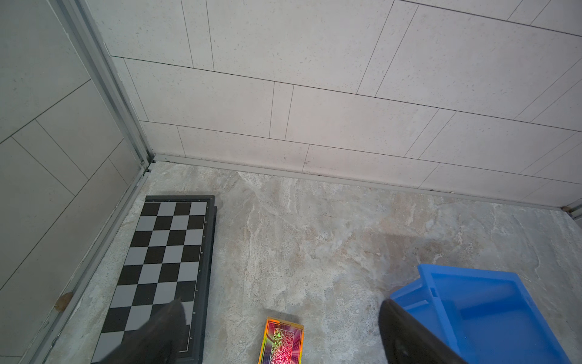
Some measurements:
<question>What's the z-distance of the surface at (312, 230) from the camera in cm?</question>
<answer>41.9</answer>
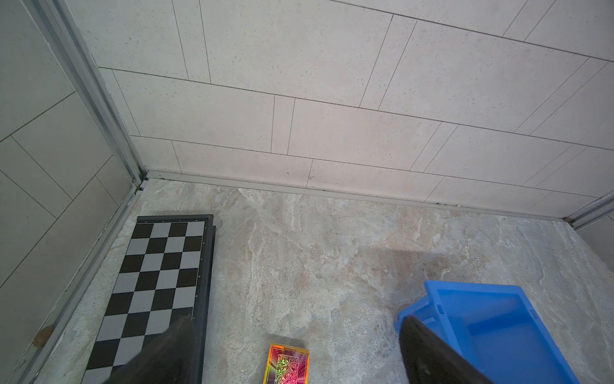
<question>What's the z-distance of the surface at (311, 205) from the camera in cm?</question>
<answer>48.7</answer>
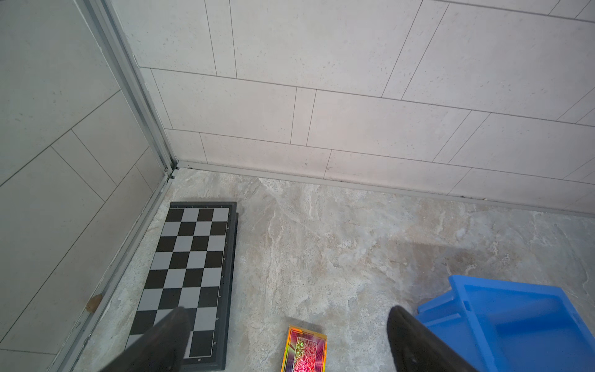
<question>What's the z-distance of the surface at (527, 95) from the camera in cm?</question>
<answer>34.1</answer>
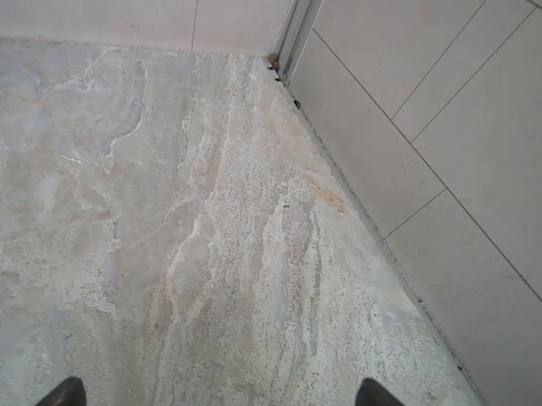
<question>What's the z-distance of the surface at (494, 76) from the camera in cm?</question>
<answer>27.5</answer>
